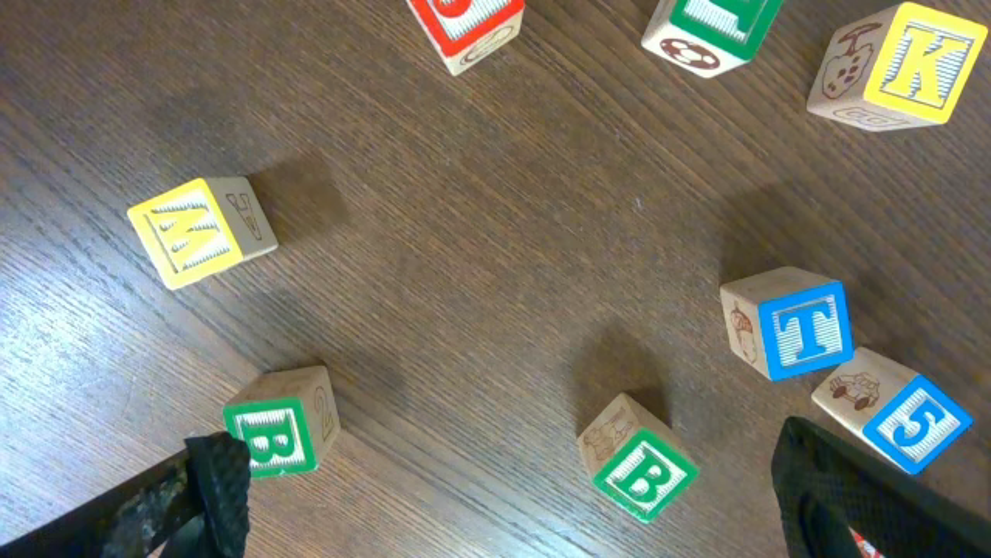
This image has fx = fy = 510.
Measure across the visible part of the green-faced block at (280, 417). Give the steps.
Physical size ≈ 4.0 cm
Opposite edges: (272, 374), (292, 473)
Size in pixels = √((292 - 272)² + (473 - 374)²) = 101 px
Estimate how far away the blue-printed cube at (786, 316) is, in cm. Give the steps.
Physical size ≈ 4.0 cm
Opposite edges: (775, 271), (801, 374)
Size in pixels = √((801 - 775)² + (374 - 271)²) = 106 px
Distance = focal length × physical size / size in pixels = 510 × 4.0 / 106 = 19.2 cm
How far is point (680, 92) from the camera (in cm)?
19.0
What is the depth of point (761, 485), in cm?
22.3
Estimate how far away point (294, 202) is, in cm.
19.7
